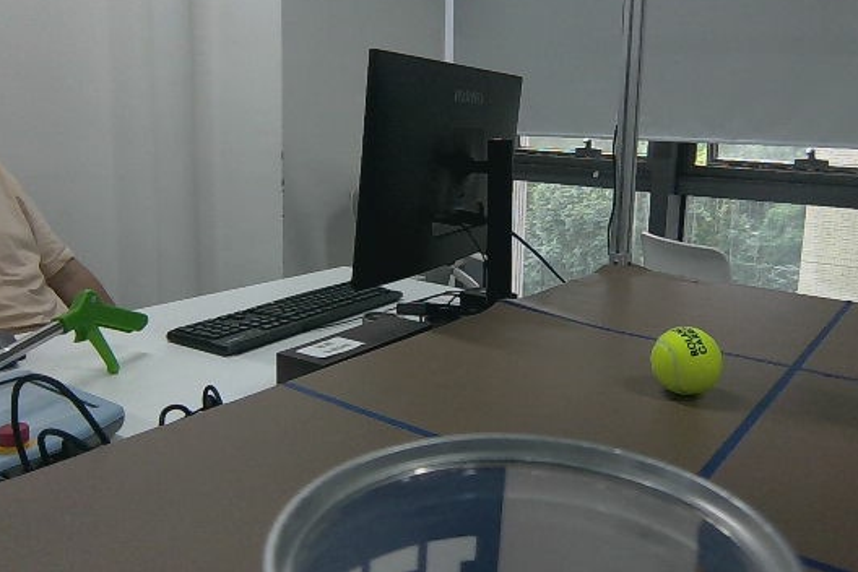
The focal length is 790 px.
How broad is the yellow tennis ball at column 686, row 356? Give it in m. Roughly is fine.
0.07 m.
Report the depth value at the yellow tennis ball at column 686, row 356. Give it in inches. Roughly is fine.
31 in.
